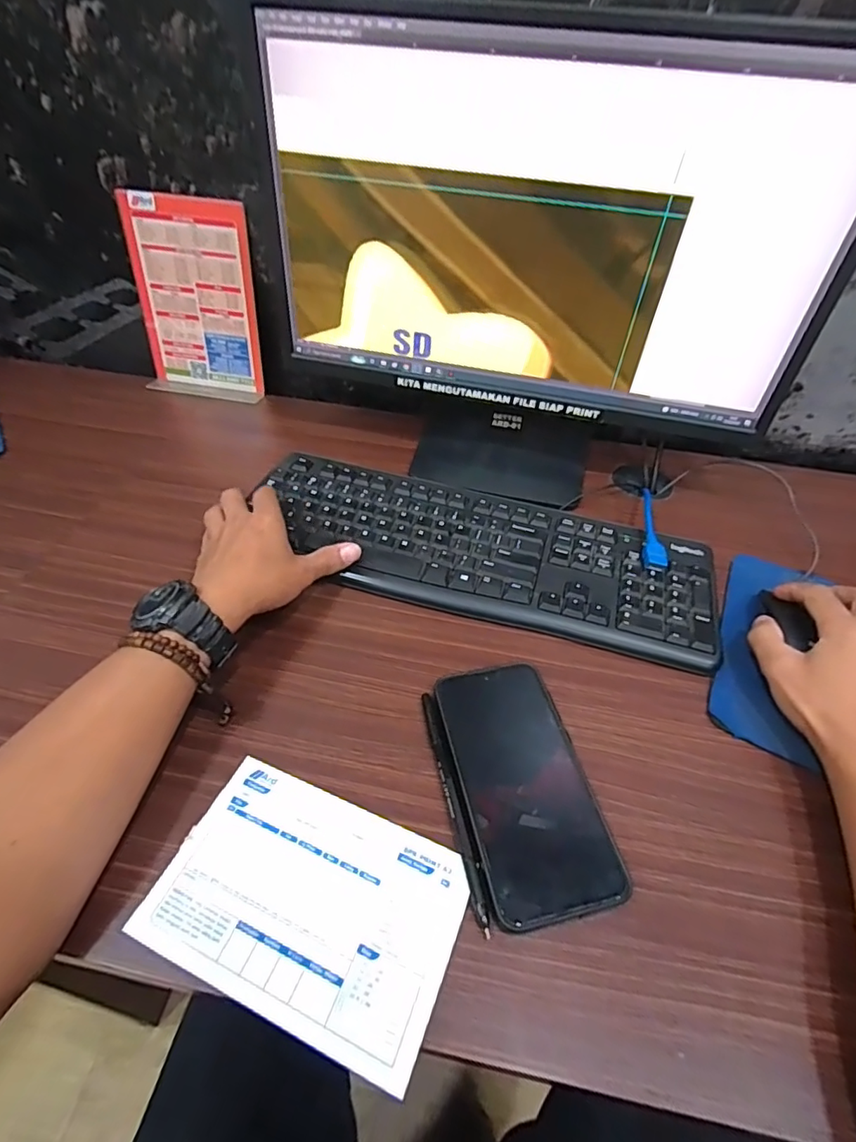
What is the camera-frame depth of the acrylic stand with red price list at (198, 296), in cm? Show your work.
Edge pixels: (179, 195), (202, 396)
True size parallel to the image plane ≈ 24.5 cm
Size in the image = √((202 - 179)² + (396 - 195)²) = 202 px
Focal length ≈ 530 px
Distance = focal length × true size / size in the image = 530 × 24.5 / 202 = 64.3 cm
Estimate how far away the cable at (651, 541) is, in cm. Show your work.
Edge pixels: (643, 489), (665, 571)
True size parallel to the image plane ≈ 7.9 cm
Size in the image = √((665 - 643)² + (571 - 489)²) = 85 px
Distance = focal length × true size / size in the image = 530 × 7.9 / 85 = 49.3 cm
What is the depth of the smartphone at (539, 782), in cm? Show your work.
Edge pixels: (476, 671), (565, 922)
True size parallel to the image plane ≈ 17.2 cm
Size in the image = √((565 - 476)² + (922 - 671)²) = 266 px
Distance = focal length × true size / size in the image = 530 × 17.2 / 266 = 34.3 cm
